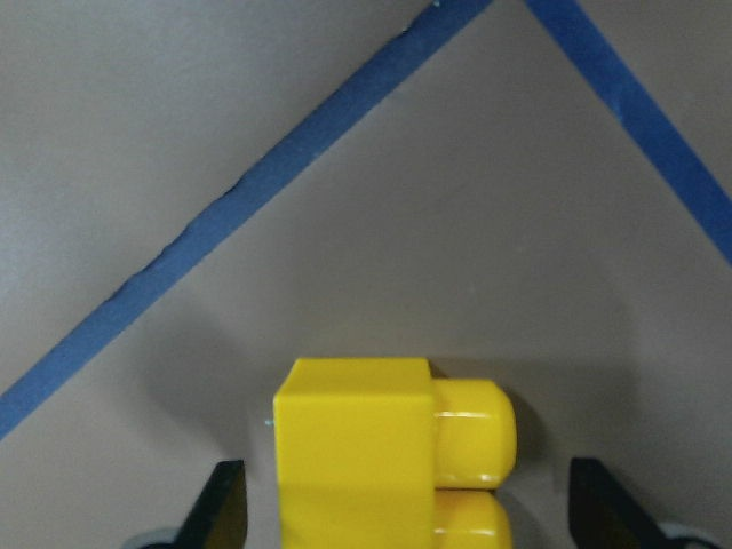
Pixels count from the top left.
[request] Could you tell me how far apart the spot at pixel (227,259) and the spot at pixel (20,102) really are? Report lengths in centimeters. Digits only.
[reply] 7.3
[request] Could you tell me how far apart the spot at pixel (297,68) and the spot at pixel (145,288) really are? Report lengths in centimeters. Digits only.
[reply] 7.6
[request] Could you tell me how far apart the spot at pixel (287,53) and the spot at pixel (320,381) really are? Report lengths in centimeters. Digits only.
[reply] 8.7
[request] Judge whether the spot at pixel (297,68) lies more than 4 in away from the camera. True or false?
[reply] true
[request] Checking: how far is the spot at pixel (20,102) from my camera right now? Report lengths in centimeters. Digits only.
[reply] 14.8
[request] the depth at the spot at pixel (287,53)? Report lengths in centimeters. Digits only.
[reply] 14.2
